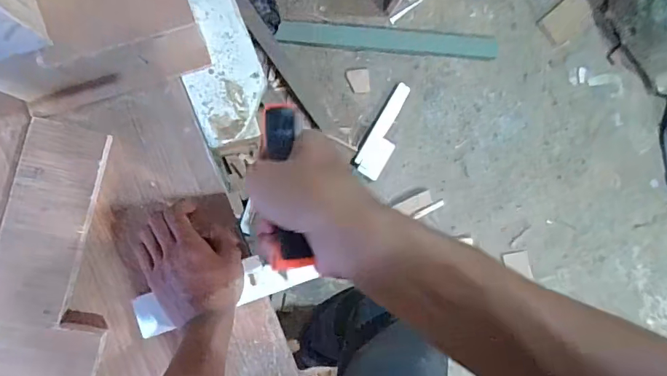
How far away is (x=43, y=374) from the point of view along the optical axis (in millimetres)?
472

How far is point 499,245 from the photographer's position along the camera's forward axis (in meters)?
1.33

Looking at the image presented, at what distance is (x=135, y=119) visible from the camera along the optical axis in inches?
19.67

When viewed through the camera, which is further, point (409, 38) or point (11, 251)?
point (409, 38)

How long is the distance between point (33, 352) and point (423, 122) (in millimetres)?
1068

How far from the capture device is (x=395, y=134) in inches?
50.09

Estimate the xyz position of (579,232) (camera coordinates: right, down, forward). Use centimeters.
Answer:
(74.2, 13.3, 135.7)

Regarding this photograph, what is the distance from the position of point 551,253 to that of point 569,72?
539mm

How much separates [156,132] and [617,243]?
1.38 m

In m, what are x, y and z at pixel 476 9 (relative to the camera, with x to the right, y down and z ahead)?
(0.411, -0.511, 1.291)

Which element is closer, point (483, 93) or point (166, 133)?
point (166, 133)

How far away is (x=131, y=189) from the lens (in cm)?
49.7

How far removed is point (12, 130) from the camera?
481 mm

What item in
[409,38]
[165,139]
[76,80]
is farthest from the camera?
[409,38]

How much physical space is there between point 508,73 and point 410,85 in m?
0.30

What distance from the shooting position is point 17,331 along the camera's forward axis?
46.3 cm

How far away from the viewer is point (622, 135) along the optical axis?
1.35 m

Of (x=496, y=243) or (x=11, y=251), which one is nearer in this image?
(x=11, y=251)

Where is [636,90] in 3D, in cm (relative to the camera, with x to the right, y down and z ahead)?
(89.3, -28.7, 132.7)

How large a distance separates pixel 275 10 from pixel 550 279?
109.5 centimetres

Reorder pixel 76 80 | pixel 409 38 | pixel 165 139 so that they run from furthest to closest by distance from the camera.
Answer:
pixel 409 38
pixel 165 139
pixel 76 80

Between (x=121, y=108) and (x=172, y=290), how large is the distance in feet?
0.69

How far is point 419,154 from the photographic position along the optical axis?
129.4 cm
